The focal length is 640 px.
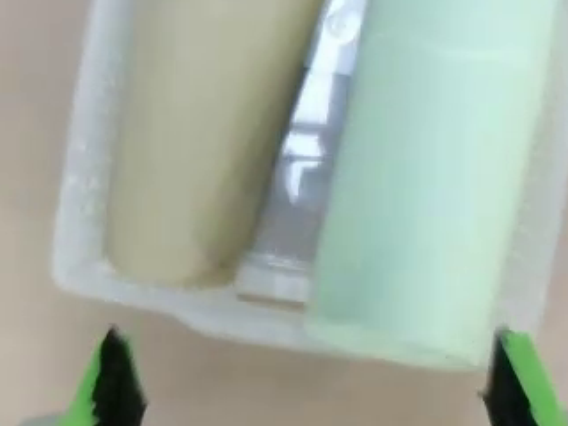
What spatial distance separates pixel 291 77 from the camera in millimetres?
264

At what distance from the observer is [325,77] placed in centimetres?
33.6

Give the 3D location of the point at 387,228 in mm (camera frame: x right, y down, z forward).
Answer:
(38, 6, 234)

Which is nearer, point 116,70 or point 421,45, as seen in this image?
point 421,45

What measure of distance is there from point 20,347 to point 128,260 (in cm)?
12.6

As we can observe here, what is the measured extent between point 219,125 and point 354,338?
10.0cm

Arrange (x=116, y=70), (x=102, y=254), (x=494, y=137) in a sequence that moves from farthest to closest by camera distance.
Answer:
(x=102, y=254)
(x=116, y=70)
(x=494, y=137)

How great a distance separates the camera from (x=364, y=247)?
0.780ft

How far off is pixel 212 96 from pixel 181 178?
1.44 inches

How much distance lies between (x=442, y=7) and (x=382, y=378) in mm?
201

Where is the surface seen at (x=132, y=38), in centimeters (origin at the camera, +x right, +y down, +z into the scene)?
(-6.5, -7.3, 26.1)

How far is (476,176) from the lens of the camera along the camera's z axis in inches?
9.09

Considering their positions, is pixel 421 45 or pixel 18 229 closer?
pixel 421 45

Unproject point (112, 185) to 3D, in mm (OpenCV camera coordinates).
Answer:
(-76, -11, 279)

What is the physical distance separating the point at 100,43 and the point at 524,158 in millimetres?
183

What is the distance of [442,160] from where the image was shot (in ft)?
0.753

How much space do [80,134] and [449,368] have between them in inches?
8.86

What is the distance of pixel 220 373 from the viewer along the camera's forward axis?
1.131 feet

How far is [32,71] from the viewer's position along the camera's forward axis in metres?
0.346

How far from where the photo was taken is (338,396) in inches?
13.45

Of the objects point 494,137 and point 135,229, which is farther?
point 135,229

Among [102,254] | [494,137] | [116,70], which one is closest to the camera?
[494,137]

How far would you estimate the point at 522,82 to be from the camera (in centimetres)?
23.5
